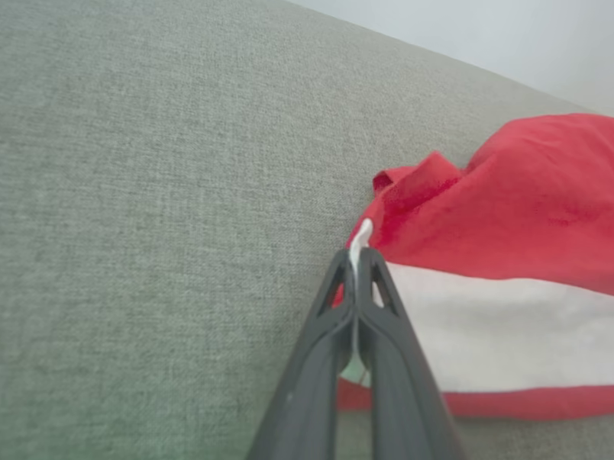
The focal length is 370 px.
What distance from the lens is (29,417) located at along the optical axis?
0.091m

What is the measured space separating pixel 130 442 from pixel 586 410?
0.174m

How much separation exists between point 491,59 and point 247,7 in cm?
48.3

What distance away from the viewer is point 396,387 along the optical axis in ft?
0.208

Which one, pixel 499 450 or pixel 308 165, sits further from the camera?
pixel 308 165

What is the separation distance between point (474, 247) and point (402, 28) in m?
0.504

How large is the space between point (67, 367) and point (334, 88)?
19.6 cm

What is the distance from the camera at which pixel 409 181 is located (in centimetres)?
15.8

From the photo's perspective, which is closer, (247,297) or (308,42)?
(247,297)

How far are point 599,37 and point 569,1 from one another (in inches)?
4.13

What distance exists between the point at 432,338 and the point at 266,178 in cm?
9.2

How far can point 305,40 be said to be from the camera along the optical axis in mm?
271

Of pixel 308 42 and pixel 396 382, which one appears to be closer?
pixel 396 382

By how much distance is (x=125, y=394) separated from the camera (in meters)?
0.100

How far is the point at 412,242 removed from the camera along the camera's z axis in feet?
0.495

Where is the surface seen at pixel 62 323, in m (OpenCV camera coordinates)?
(-0.066, 0.025, 0.105)

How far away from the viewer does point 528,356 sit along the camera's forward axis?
0.140m

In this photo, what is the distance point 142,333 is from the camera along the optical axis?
10.9cm

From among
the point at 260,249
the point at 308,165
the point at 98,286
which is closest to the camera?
the point at 98,286

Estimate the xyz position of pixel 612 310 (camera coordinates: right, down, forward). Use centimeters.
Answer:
(14.9, 3.9, 16.0)

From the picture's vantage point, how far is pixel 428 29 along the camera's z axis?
0.556 m

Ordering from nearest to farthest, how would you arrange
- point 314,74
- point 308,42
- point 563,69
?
point 314,74 → point 308,42 → point 563,69

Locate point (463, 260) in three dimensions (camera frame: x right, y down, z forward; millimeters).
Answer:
(68, 13, 154)
